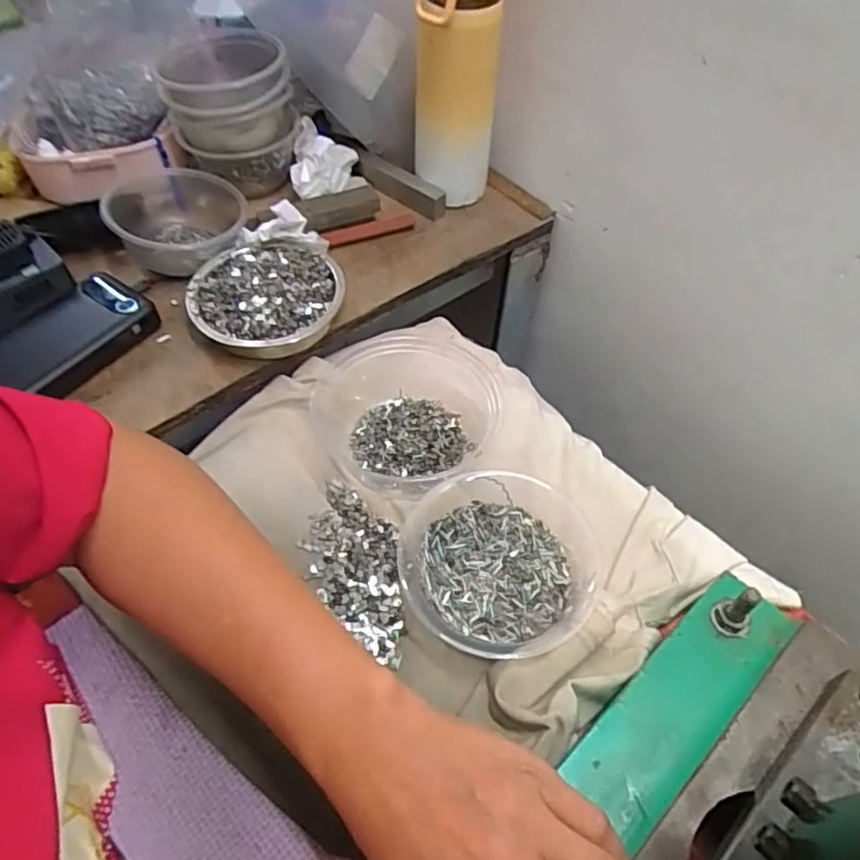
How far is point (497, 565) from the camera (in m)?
0.393
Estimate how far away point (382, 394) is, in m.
0.475
